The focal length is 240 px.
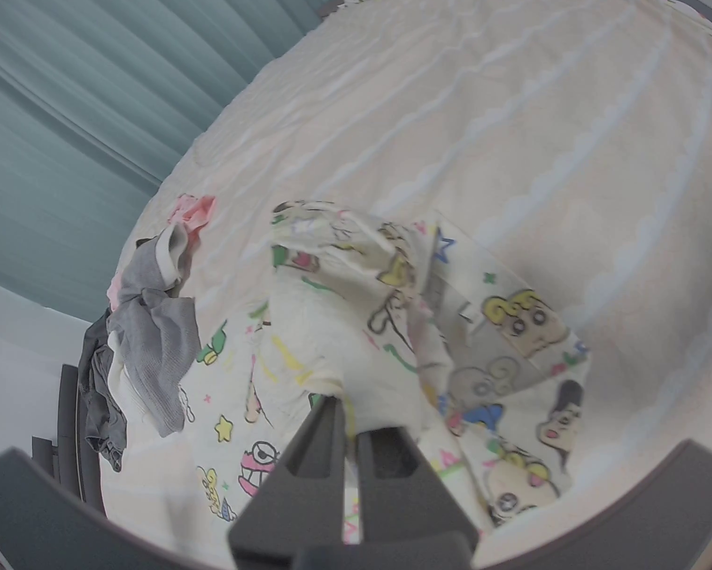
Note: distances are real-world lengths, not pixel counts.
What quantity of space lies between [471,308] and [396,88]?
0.280 meters

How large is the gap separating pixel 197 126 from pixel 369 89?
127.6 cm

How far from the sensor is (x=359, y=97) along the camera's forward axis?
0.893 ft

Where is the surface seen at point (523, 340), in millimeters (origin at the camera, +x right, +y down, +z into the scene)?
(92, 32, 118)

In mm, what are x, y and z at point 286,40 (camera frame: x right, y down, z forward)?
(-350, -1260, 853)

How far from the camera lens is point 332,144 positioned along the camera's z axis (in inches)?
10.40

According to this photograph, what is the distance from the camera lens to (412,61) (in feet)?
0.815

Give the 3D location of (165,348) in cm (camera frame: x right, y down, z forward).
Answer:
(-24.6, 8.9, 26.2)

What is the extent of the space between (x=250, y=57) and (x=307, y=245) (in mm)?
1437

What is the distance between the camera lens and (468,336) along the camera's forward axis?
0.135 meters

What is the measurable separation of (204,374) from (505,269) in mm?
252

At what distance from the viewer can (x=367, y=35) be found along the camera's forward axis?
1.181ft

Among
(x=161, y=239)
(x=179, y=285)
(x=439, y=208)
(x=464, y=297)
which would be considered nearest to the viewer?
(x=464, y=297)

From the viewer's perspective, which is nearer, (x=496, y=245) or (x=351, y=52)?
(x=496, y=245)

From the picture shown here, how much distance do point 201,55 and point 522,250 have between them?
4.920 feet

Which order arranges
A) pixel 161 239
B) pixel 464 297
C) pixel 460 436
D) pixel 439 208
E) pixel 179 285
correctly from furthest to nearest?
pixel 179 285 → pixel 161 239 → pixel 439 208 → pixel 464 297 → pixel 460 436

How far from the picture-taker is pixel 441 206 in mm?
172

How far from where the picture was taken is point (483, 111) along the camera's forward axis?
17.5cm

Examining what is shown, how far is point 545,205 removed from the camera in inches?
5.30

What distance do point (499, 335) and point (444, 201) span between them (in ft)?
0.337

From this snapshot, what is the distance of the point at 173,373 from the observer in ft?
0.830

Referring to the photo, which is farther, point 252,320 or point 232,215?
point 232,215

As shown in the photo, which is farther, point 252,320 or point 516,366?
point 252,320
